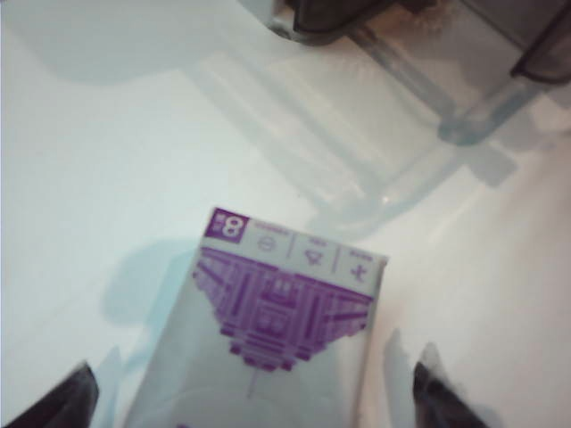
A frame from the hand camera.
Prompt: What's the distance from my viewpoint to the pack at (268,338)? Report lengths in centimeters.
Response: 10.2 cm

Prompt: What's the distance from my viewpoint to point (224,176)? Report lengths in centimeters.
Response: 15.6 cm

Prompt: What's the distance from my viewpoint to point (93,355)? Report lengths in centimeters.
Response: 12.3 cm

